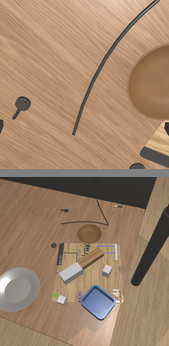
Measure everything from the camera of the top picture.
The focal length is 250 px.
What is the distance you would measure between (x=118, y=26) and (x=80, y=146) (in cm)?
21.4

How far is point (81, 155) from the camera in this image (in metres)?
0.45

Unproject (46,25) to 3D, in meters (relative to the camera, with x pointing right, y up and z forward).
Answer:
(-0.052, 0.081, 0.344)

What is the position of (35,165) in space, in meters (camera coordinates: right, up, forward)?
(-0.090, -0.148, 0.452)

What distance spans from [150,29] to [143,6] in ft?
0.11

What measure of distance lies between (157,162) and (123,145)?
0.07 metres

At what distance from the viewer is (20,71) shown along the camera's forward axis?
0.37 meters

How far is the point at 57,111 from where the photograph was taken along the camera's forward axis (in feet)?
1.33

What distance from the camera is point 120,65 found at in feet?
1.23

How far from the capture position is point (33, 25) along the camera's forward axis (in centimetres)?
34.4

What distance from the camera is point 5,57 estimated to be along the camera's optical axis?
362mm

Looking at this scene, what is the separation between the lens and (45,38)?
0.35m

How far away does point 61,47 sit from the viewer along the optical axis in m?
0.36

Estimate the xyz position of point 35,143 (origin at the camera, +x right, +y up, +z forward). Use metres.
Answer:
(-0.084, -0.103, 0.431)

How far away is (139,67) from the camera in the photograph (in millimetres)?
364

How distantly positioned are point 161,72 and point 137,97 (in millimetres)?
50
